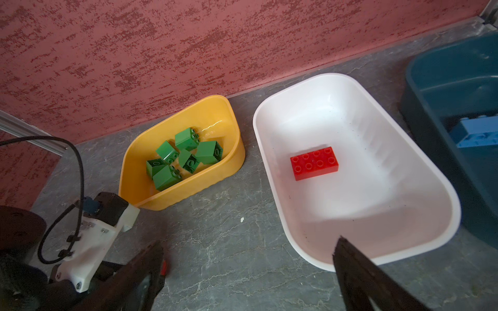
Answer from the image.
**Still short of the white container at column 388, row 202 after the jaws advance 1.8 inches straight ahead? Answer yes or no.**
Yes

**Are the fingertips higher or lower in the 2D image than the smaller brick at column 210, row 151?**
Lower

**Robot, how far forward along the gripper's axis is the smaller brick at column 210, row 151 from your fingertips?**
23.2 centimetres

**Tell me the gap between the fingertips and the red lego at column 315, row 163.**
20.0 centimetres

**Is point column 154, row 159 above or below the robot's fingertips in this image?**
Above

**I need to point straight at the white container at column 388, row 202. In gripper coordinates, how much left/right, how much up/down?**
Right 18.5 centimetres, down 6.9 centimetres

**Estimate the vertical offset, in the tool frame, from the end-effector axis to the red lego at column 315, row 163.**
Down 4.6 centimetres

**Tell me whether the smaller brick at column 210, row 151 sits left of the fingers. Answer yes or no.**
Yes

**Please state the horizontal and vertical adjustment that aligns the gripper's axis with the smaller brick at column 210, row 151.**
Left 6.4 centimetres, down 6.1 centimetres

